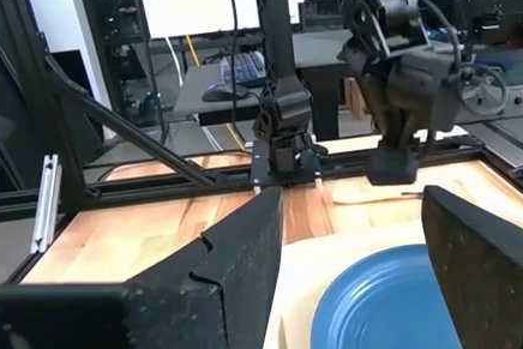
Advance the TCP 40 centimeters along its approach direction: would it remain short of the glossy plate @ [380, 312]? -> Nope
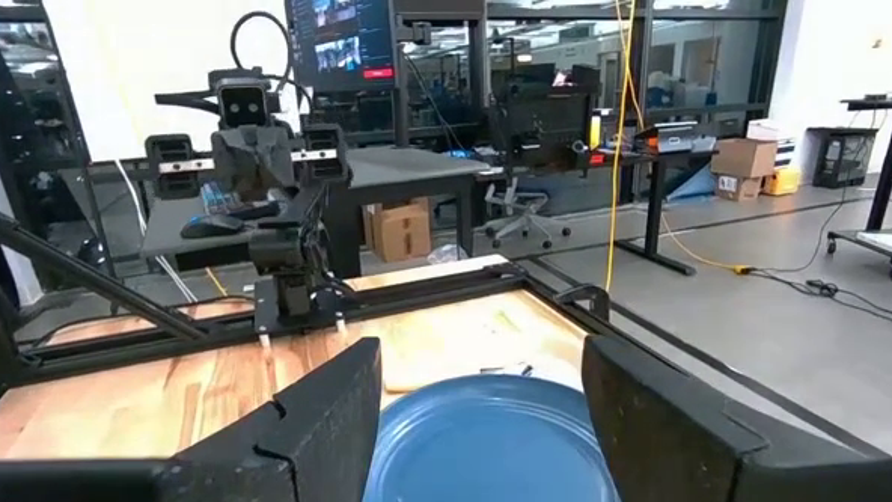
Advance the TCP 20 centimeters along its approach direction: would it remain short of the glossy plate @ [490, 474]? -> Yep
